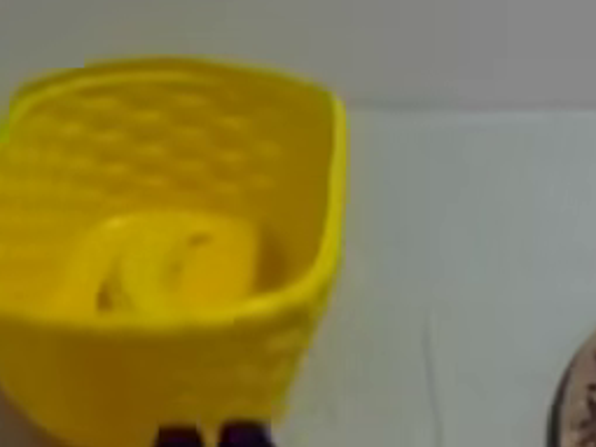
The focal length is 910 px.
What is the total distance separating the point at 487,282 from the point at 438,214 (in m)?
0.07

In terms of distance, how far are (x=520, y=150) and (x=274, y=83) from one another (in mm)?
242

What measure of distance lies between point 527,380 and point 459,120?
0.914ft

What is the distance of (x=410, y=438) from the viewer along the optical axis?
46.3 cm

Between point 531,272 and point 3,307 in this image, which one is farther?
point 531,272

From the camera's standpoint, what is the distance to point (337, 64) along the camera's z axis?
69.1 cm

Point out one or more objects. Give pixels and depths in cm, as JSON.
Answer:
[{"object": "banana", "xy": [162, 265], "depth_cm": 55.0}]

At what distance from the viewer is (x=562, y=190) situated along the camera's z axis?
644 mm

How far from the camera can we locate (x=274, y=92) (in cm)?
53.0

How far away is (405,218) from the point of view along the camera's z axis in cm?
61.3

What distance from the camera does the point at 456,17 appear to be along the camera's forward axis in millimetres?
680

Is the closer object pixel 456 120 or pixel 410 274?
pixel 410 274

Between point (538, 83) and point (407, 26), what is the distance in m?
0.12

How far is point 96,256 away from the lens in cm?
55.0

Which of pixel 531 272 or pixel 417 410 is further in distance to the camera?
pixel 531 272

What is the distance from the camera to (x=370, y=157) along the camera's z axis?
0.67 m

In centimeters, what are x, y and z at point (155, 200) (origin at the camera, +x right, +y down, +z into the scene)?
(-9.2, -1.5, 58.1)

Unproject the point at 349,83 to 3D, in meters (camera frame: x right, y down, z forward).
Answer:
(0.041, -0.109, 0.701)
